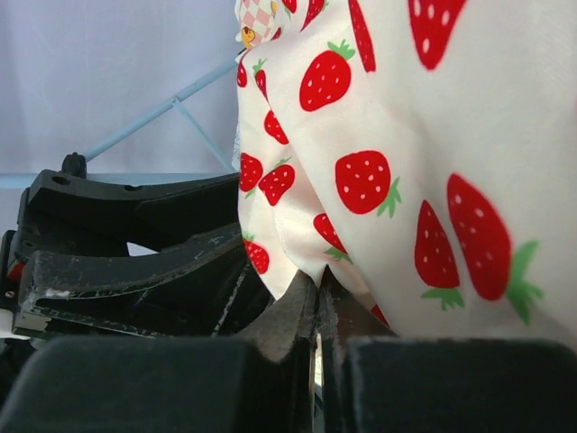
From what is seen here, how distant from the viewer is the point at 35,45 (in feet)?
1.753

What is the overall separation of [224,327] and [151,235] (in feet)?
0.211

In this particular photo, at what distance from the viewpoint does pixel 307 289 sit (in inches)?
4.33

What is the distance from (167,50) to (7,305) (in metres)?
0.541

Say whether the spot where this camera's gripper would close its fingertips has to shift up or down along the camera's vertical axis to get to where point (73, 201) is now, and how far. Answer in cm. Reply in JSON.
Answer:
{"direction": "up", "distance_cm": 2.7}

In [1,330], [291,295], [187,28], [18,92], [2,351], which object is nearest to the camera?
[291,295]

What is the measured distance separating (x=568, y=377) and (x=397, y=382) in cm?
1.4

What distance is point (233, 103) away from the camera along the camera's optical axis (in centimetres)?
67.1

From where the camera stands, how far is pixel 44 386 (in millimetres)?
33

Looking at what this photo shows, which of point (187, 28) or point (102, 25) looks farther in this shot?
point (187, 28)

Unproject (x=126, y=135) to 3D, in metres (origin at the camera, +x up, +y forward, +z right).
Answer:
(0.114, 0.575, -0.228)

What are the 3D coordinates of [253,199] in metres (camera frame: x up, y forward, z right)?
(0.006, 0.155, -0.013)

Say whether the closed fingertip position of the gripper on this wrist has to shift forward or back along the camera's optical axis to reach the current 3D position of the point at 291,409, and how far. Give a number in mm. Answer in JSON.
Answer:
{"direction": "back", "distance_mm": 92}

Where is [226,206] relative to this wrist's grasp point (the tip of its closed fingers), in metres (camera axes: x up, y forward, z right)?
(0.026, 0.074, -0.046)

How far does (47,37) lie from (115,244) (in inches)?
18.54

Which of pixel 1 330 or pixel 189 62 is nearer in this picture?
pixel 1 330

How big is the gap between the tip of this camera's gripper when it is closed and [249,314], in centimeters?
6.4

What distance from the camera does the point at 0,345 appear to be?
0.600 feet

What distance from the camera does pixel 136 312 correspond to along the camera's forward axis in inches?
6.42

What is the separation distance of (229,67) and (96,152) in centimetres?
24.5

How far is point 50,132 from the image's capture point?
0.582 m

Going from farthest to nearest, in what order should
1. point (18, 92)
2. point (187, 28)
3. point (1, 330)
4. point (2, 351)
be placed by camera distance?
point (187, 28)
point (18, 92)
point (2, 351)
point (1, 330)

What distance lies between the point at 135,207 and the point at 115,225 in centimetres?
1.4

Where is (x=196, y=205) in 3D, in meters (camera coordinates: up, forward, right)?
(0.006, 0.215, -0.049)

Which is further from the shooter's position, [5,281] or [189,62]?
[189,62]

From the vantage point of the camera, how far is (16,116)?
557 mm

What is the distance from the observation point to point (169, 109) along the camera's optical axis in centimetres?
61.5
